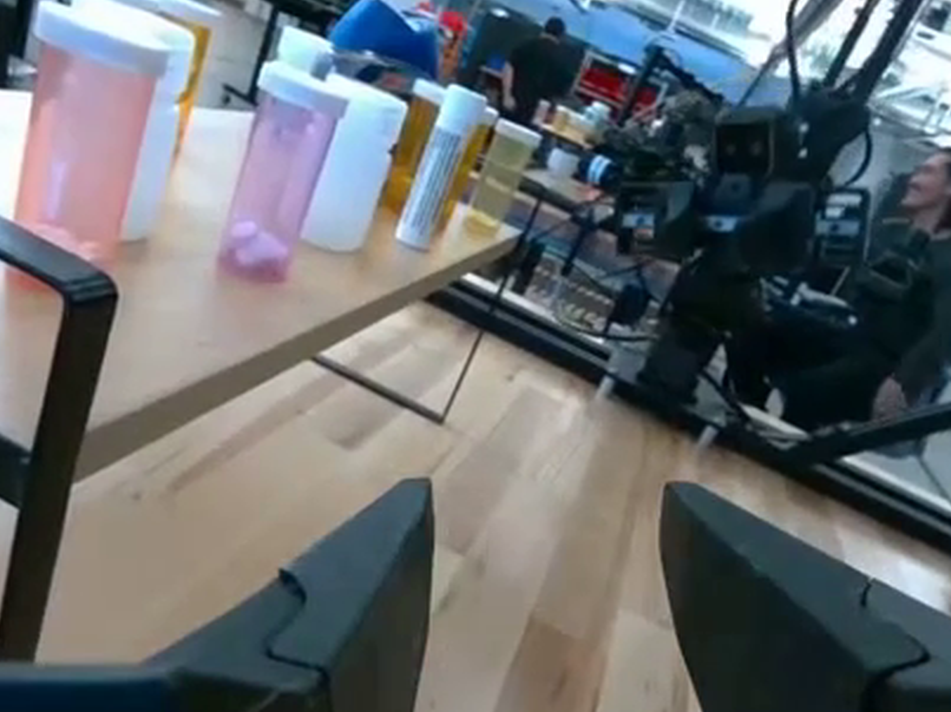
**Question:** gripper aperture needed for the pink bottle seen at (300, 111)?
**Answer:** 2.2 centimetres

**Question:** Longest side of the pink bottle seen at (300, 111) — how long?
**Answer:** 6.2 centimetres

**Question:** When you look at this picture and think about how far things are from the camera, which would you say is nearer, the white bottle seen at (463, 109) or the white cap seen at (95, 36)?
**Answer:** the white cap

